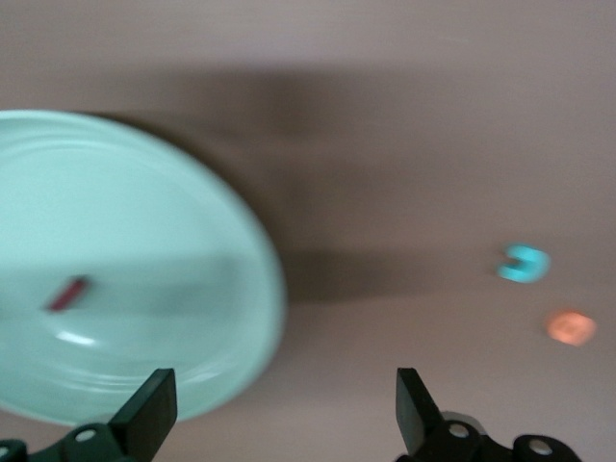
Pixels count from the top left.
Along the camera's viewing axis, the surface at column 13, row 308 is 209 mm out.
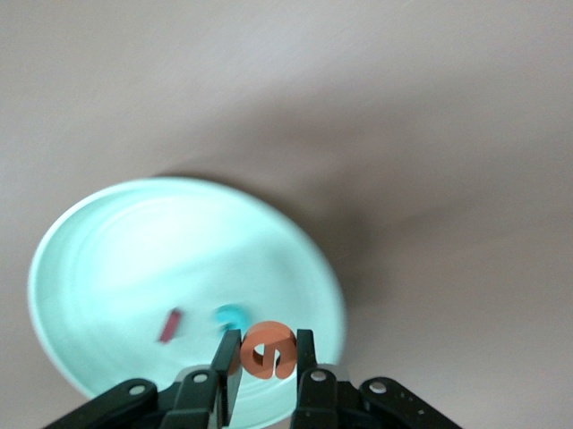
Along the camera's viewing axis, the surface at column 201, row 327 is 240 mm out.
